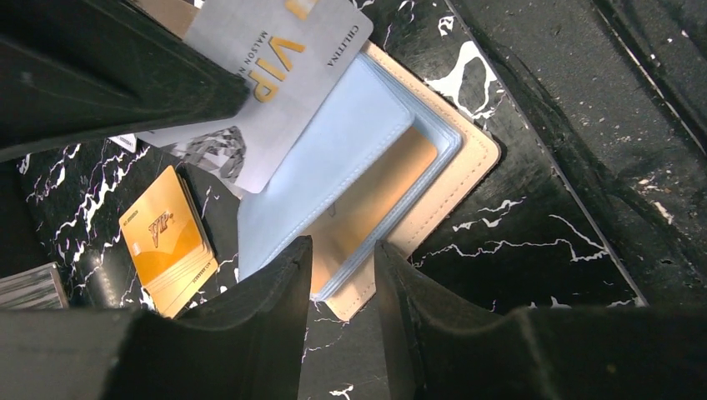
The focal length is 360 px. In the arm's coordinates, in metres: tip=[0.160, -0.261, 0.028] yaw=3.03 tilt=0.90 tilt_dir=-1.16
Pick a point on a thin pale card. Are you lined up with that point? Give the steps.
Thin pale card: pixel (286, 43)
Going straight down, the gripper lands at: (346, 244)
Offset right in the picture ~ -0.015 m
Offset up in the picture ~ 0.079 m
Picture right, in the arm's axes = (cos(yaw), sin(yaw)) = (cos(3.03), sin(3.03)) = (-0.994, 0.111)
Picture up, in the arm's axes = (-sin(yaw), cos(yaw)) = (-0.111, -0.994)
Move = offset right * picture right + offset up * picture up = -0.015 * (-0.994, 0.111) + 0.079 * (-0.111, -0.994) = (0.006, -0.080) m
Goal = tip + move = (0.160, -0.261) + (0.006, -0.080) = (0.166, -0.341) m
Distance to move = sqrt(0.006**2 + (-0.080)**2) = 0.080 m
Lined up (within 0.02 m)? 0.080 >= 0.02, so no
